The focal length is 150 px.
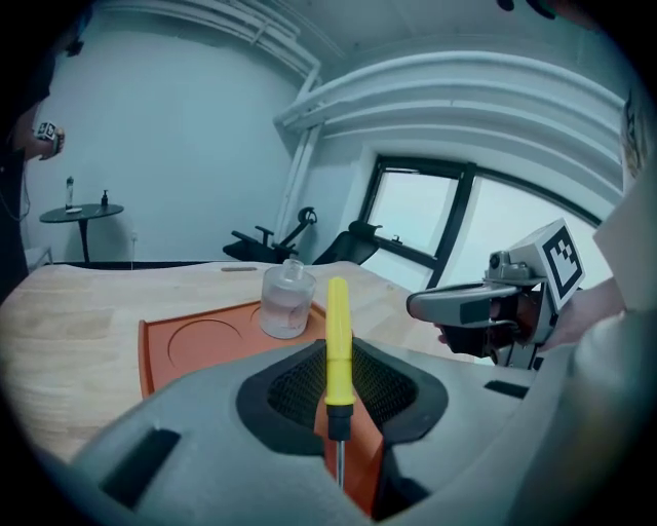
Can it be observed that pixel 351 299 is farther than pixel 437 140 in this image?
No

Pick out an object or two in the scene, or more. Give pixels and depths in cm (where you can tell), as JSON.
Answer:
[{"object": "yellow-handled screwdriver", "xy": [337, 339], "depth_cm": 10.1}, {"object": "clear bottle", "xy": [286, 300]}, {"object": "flat orange box", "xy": [205, 339], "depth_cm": 13.3}]

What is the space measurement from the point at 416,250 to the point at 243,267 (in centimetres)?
131.4

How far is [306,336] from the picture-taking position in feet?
0.644

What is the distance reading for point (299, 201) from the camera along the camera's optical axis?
1.750 metres

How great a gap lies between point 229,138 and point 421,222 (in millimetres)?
2153

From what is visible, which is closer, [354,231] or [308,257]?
[354,231]

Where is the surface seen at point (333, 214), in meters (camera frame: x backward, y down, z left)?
(-1.502, -0.490, -0.009)

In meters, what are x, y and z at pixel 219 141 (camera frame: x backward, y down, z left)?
(-1.169, -1.295, 1.195)

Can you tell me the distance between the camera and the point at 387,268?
1.455 meters

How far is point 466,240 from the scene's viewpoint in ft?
3.171

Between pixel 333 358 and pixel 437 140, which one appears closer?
pixel 333 358

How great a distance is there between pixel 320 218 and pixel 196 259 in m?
1.548

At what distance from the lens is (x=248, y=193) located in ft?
5.431

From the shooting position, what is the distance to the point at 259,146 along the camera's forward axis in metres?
1.486

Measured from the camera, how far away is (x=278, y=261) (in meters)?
1.364

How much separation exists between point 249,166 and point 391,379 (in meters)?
2.134

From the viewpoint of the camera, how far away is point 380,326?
38.9 centimetres
